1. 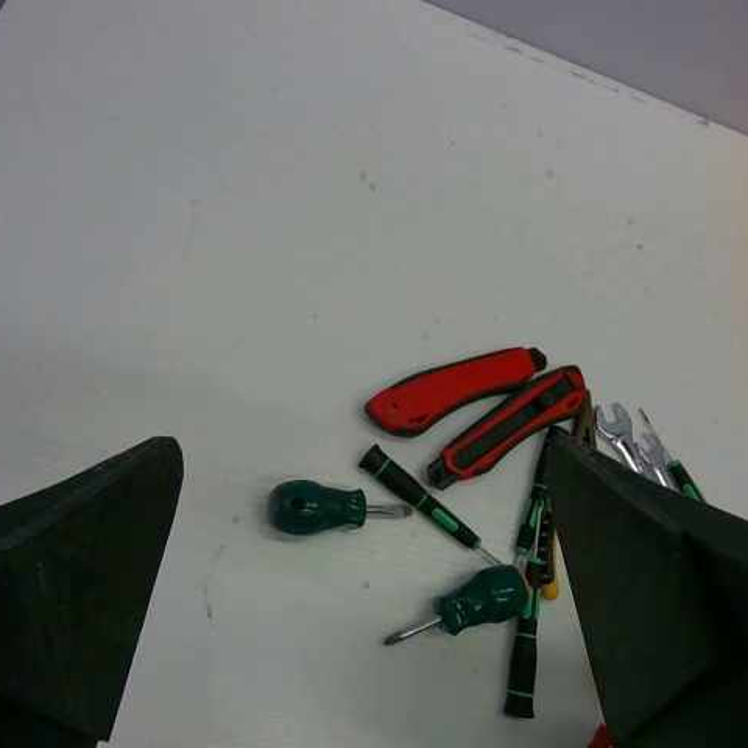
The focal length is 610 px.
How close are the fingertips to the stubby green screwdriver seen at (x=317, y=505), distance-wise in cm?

Around 22.2 cm

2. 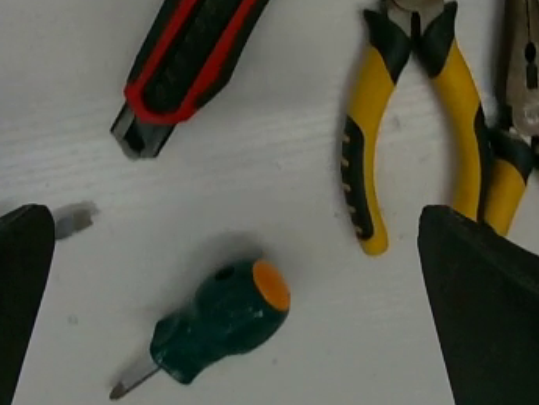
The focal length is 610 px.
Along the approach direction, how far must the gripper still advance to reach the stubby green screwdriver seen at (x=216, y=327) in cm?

Around 1.3 cm

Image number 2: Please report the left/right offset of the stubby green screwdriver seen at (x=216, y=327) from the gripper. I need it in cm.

Left by 0.9 cm

